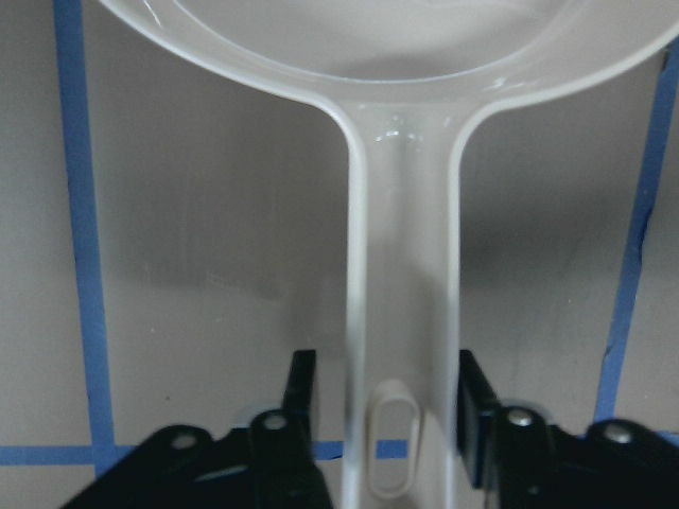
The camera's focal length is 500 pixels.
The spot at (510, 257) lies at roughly 8.6 inches from the camera.
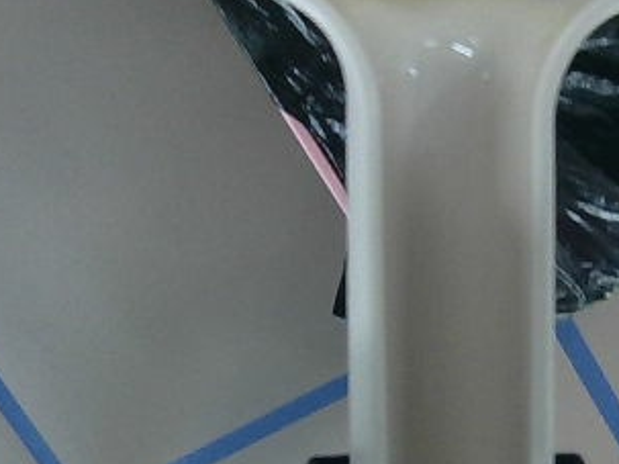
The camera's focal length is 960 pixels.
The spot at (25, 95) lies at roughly 16.2 inches from the camera.
